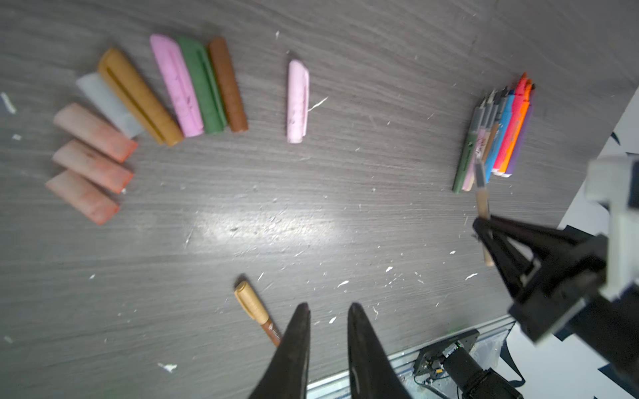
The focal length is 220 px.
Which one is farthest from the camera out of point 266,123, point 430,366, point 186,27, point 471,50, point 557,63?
point 430,366

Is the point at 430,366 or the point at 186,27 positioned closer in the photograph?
the point at 186,27

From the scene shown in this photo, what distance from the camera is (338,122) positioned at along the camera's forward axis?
213mm

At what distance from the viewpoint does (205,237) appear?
20.1cm

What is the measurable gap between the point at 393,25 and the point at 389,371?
0.779 ft

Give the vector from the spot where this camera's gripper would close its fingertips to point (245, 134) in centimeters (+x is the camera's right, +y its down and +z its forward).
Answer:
(-6.6, -9.4, 8.9)

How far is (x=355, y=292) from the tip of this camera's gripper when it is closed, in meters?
0.24

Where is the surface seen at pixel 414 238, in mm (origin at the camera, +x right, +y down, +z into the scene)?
(129, 63, 324)

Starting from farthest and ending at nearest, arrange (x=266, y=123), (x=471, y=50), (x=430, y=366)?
1. (x=430, y=366)
2. (x=471, y=50)
3. (x=266, y=123)

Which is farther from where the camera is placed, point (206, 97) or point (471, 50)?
point (471, 50)

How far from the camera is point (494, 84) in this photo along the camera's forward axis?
28.0 cm

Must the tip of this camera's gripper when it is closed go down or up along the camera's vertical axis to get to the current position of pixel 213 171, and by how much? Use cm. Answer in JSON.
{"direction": "up", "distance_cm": 6.6}

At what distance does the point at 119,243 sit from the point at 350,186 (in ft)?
0.68

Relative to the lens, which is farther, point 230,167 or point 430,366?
point 430,366

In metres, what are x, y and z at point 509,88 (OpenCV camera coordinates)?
(0.242, -0.126, 0.293)

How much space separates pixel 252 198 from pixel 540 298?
25.4 centimetres

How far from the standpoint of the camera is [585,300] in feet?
0.50

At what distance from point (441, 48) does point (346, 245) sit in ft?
0.74

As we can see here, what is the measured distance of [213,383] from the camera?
0.880ft

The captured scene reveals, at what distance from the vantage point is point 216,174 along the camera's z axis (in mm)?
185

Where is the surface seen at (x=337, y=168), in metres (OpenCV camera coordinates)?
(0.013, -0.023, 0.231)

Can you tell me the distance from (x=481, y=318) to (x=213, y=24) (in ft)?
2.39

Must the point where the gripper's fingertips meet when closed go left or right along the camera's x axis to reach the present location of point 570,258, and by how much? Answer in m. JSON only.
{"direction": "right", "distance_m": 0.190}

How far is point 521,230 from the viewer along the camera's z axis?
21.4 cm

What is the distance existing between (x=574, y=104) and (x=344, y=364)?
22.07 inches

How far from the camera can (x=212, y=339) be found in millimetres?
245

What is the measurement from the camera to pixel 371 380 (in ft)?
0.19
